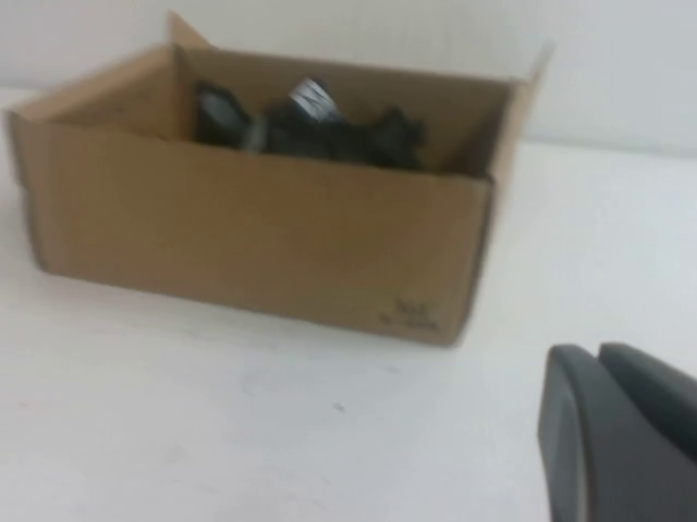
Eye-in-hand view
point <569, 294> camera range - 37.2 cm
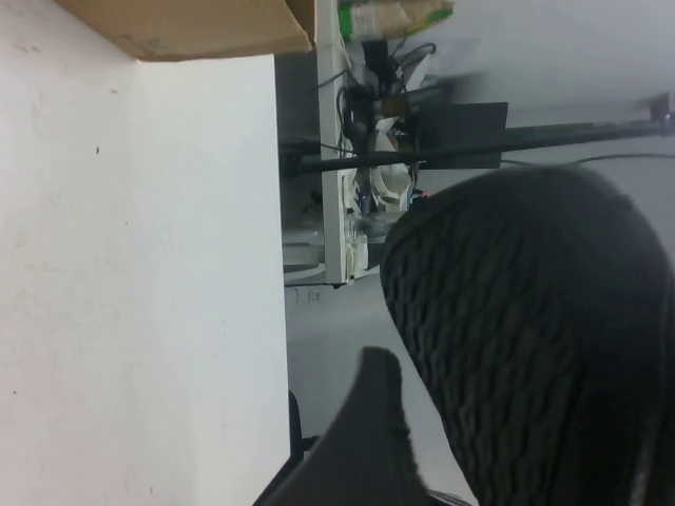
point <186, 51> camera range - 41.5 cm
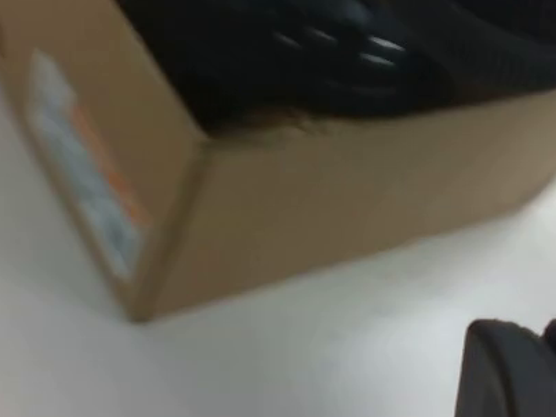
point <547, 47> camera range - 33.8 cm
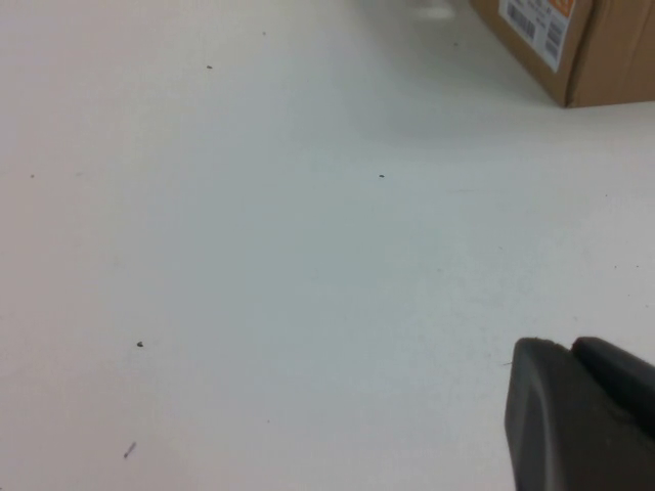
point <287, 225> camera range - 33.3 cm
